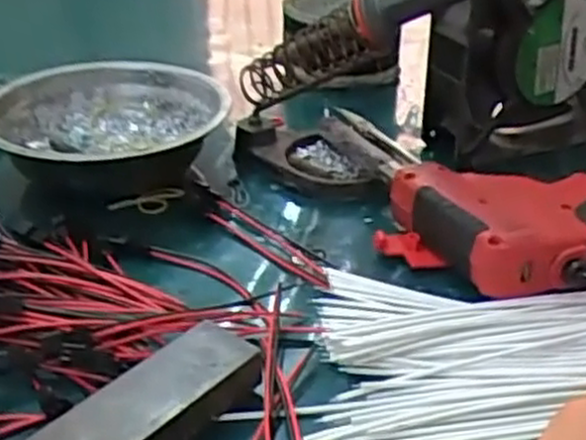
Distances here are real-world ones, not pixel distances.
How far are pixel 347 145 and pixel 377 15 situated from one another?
0.269ft

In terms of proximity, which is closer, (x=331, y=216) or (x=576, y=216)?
(x=576, y=216)

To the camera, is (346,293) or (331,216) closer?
(346,293)

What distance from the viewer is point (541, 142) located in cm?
47.0

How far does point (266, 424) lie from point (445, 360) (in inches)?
2.84

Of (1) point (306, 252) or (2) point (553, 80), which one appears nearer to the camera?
(1) point (306, 252)

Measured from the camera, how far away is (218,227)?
0.39 metres

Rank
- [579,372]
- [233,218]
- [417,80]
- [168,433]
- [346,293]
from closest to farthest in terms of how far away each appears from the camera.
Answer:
[168,433] < [579,372] < [346,293] < [233,218] < [417,80]

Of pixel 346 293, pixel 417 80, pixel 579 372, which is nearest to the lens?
pixel 579 372

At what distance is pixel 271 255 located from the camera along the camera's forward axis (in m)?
0.37

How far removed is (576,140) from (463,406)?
243mm

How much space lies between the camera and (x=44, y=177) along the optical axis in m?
0.41

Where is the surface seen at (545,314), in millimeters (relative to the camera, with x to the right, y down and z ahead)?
(102, 38, 315)

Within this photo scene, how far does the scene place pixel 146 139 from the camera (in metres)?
0.47

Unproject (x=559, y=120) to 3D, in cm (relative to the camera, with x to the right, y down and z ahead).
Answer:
(16.1, -6.0, 47.5)

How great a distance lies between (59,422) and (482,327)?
158mm

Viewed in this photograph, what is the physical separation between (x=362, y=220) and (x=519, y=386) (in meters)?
0.14

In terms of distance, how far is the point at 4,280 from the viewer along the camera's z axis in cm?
33.1

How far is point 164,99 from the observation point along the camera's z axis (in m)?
0.48

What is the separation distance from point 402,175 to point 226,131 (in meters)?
0.12

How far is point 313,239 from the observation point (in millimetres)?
378

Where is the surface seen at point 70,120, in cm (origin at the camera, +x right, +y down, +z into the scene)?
(-13.2, -5.9, 47.8)

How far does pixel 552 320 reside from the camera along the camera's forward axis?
0.31 metres
